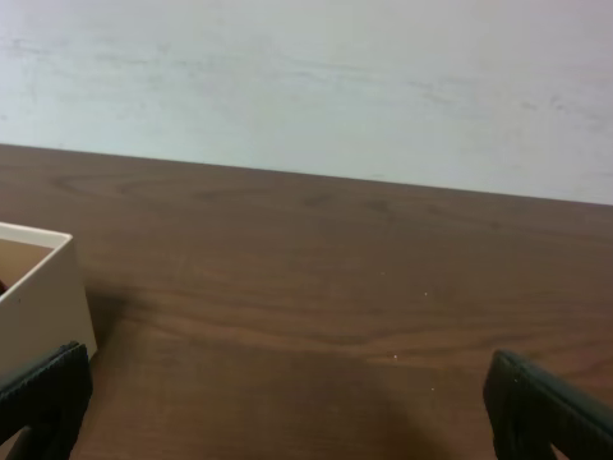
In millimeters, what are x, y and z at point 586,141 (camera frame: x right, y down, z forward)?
(379, -120, 580)

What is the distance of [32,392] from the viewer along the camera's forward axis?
0.073 metres

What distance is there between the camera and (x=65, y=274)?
0.246m

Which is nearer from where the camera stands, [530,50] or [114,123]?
[530,50]

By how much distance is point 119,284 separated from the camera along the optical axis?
36.4 cm

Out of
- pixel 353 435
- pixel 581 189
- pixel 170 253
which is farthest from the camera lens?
pixel 581 189

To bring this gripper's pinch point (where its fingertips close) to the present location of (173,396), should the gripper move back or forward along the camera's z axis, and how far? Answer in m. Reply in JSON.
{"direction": "forward", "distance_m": 0.180}

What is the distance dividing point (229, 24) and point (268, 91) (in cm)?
9.4

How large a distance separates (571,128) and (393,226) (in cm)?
29.1

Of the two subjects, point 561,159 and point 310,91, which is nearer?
point 310,91

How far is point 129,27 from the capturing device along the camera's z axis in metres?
0.513

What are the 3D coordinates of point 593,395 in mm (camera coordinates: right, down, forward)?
(213, 123, 319)

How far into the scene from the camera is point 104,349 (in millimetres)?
300

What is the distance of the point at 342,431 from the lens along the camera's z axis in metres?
0.269

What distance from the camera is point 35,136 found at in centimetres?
59.0

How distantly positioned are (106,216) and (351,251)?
27.7cm

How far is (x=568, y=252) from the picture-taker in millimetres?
498

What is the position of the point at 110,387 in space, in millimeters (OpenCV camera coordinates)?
(-134, 108, 274)

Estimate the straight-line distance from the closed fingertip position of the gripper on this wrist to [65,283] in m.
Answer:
0.209

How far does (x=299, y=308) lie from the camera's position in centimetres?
36.4

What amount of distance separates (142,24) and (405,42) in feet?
1.092

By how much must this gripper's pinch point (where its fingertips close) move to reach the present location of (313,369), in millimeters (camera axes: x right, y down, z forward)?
(11, 69, 214)

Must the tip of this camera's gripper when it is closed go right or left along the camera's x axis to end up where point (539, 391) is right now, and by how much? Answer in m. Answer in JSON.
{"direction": "right", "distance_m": 0.049}

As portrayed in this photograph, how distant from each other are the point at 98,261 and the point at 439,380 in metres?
0.319

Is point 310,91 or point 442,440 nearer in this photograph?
point 442,440

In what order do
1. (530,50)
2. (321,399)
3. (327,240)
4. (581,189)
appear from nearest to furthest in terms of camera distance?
(321,399), (327,240), (530,50), (581,189)

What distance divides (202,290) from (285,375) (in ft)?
0.379
